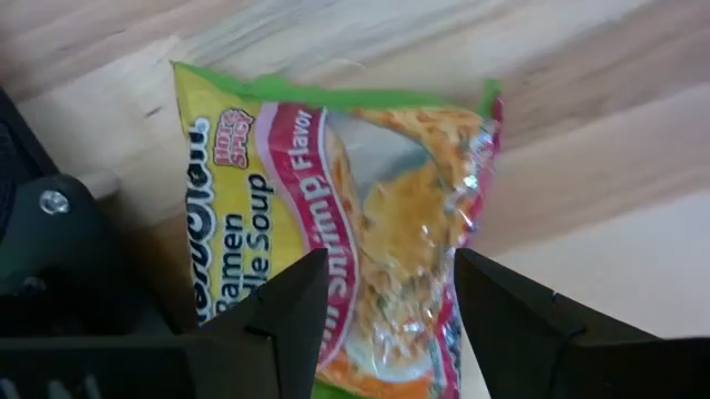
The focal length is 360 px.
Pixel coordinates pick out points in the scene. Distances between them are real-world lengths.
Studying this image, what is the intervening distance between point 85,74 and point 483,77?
0.14m

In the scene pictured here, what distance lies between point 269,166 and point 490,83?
88 millimetres

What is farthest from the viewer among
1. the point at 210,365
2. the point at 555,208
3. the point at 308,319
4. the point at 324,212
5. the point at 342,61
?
the point at 555,208

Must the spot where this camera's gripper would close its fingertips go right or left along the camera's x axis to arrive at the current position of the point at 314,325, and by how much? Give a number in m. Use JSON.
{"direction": "left", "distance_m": 0.021}

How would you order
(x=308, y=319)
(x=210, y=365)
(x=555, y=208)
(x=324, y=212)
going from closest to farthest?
(x=210, y=365) → (x=308, y=319) → (x=324, y=212) → (x=555, y=208)

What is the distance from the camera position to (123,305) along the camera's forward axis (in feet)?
0.46

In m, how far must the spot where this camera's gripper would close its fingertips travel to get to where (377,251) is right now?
0.006

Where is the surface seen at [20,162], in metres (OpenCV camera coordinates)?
(-0.123, -0.015, 0.129)

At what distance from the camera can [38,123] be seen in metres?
0.13

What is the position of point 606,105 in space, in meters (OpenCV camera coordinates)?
(0.096, -0.038, 0.138)

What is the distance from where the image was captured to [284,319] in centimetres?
6.4

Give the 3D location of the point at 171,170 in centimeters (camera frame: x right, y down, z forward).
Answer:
(-7.4, -1.3, 14.1)

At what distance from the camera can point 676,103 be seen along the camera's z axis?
5.45 inches

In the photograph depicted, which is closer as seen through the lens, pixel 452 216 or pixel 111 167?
pixel 452 216

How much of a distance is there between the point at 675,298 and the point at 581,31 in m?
0.14

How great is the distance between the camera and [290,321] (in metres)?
0.07

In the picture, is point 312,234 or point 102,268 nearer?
point 312,234

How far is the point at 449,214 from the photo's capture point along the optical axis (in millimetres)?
111

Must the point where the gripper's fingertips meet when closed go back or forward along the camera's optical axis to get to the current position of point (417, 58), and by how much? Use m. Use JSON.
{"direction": "forward", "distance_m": 0.021}

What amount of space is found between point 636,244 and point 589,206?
0.03 metres

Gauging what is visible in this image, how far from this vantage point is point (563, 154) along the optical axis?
145 millimetres

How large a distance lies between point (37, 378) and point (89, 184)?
0.413 feet

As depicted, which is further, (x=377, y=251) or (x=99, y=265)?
(x=99, y=265)

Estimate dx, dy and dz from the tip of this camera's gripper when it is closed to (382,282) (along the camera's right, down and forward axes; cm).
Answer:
(-0.3, 0.6, 0.5)

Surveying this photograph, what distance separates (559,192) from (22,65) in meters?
0.21

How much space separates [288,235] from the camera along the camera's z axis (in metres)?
0.11

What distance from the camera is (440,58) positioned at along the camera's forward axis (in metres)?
0.13
